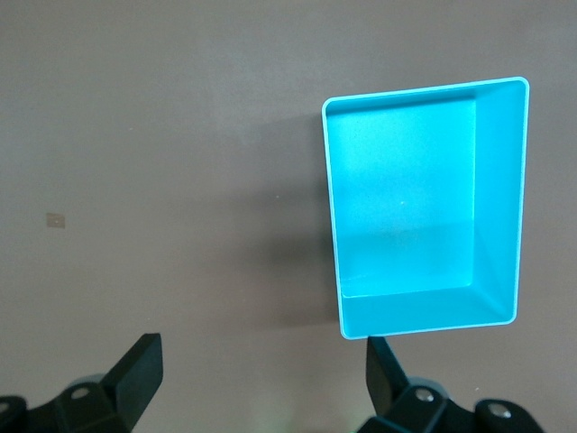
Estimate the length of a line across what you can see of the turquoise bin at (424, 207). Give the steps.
Real size ≈ 25.2 cm
Opposite edges: (331, 217), (522, 200)
Size in pixels = √((522 - 331)² + (217 - 200)²) = 192 px
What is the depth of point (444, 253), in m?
0.553
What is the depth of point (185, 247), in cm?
55.6
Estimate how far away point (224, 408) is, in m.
0.632
